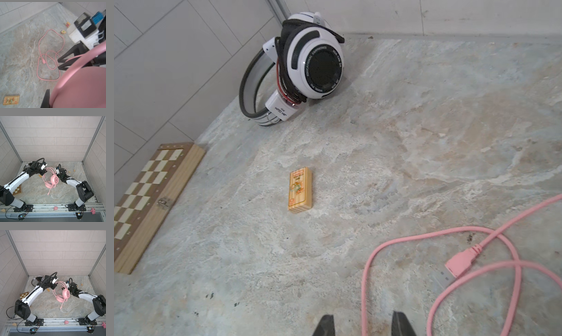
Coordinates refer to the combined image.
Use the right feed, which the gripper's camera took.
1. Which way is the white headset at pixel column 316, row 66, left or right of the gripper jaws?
Left
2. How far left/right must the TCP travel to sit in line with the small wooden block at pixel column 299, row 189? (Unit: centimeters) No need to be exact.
Left: 8 cm
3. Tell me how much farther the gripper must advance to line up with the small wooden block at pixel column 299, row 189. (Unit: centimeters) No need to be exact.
22 cm
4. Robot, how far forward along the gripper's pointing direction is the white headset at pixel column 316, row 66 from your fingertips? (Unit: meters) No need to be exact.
0.34 m
